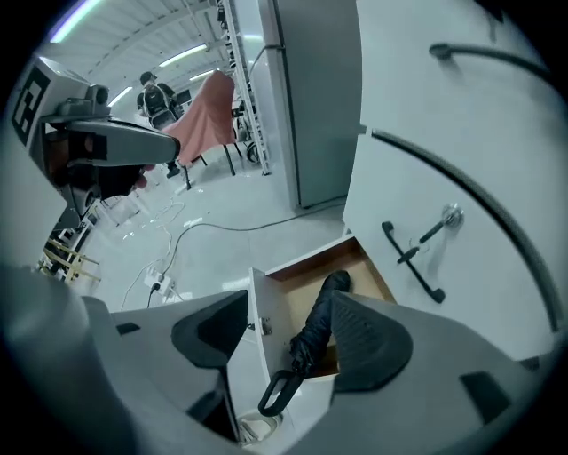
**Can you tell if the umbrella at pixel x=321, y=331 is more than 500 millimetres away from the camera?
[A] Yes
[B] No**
B

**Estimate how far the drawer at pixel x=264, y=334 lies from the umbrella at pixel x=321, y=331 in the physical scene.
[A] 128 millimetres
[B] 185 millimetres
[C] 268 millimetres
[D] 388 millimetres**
A

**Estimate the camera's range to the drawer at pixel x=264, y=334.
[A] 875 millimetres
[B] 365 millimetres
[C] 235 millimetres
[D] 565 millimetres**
C

